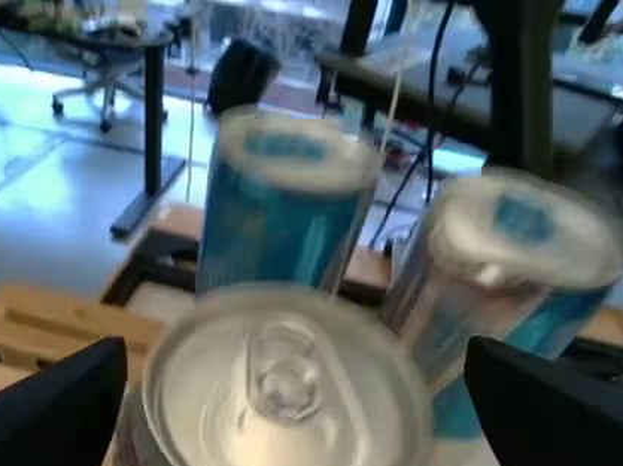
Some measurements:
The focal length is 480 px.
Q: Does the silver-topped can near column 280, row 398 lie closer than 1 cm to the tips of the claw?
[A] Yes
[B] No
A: B
